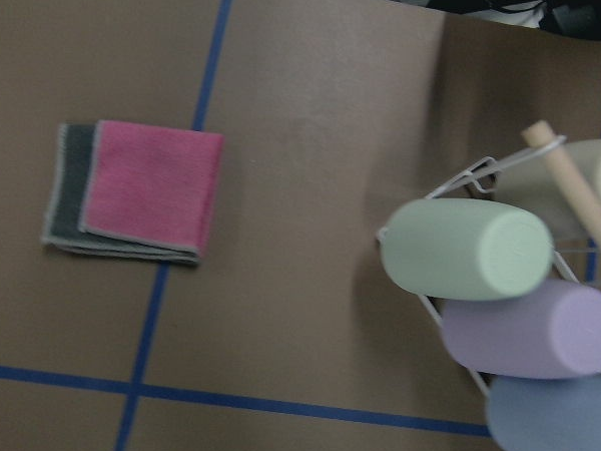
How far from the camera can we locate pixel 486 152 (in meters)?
0.447

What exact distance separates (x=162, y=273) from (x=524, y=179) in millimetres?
305

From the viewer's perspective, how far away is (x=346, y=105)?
439 mm

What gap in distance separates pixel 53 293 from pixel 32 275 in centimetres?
2.3

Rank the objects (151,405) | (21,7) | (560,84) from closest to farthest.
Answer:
(151,405)
(21,7)
(560,84)

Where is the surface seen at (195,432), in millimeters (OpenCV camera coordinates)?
(-89, 175, 394)

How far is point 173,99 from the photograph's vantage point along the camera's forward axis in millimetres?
423

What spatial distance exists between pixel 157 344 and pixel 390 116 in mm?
296

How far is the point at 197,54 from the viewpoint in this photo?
16.91 inches

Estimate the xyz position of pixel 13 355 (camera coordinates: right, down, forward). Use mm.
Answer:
(-238, 108, 386)

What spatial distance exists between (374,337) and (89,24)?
38.6 cm

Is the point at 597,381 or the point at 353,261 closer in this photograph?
the point at 597,381

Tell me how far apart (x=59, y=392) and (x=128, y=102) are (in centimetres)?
25.6

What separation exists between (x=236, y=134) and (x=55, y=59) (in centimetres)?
17.5

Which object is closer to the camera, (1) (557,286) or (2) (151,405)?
(1) (557,286)

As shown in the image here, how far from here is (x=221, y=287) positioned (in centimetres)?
40.9

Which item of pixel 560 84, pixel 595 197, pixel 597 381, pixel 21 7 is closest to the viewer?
pixel 595 197

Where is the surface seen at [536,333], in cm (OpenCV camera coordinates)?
(14.2, 6.5, 27.6)

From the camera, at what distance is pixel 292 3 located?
44.5 cm

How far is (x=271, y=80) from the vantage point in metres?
0.434

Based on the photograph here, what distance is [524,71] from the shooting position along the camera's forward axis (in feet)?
1.512

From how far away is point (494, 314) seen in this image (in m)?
0.307

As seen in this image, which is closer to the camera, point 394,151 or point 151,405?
point 151,405
